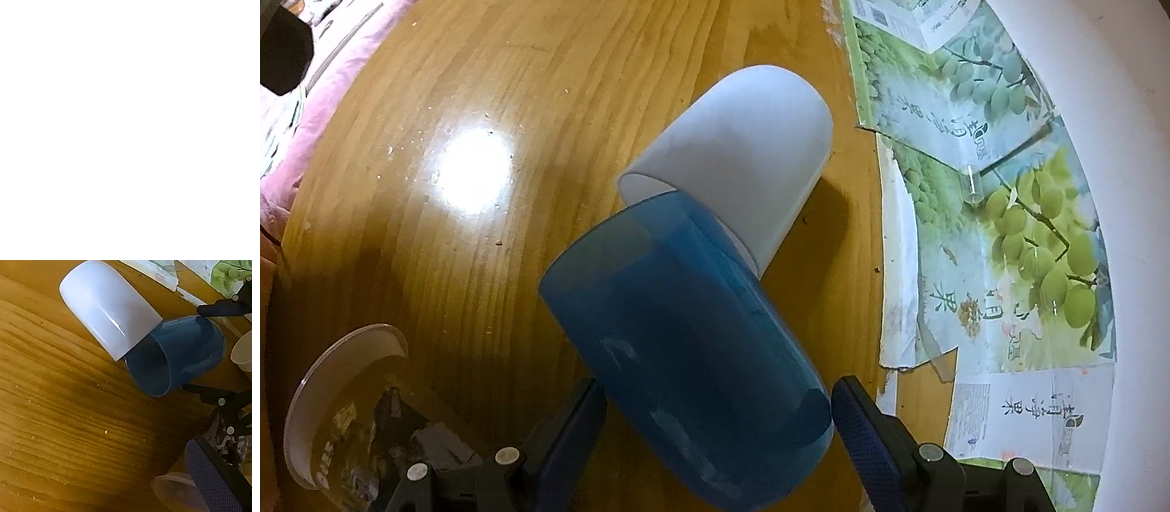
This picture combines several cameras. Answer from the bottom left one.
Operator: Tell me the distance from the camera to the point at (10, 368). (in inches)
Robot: About 8.1 inches
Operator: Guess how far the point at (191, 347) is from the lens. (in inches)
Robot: About 8.9 inches
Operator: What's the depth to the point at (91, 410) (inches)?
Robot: About 9.1 inches
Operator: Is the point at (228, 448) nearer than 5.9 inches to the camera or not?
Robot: No
